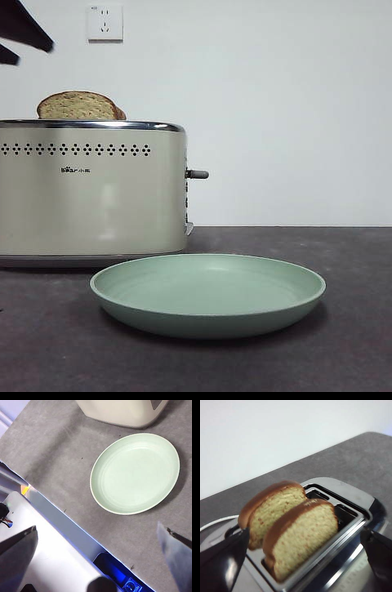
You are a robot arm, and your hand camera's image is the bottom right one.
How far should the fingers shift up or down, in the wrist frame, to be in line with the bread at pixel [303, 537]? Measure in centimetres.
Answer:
4.7 cm down
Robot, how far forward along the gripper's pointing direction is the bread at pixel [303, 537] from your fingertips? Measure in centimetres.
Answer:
6.6 cm
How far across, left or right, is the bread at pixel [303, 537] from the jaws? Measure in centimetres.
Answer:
0.3 cm to the left
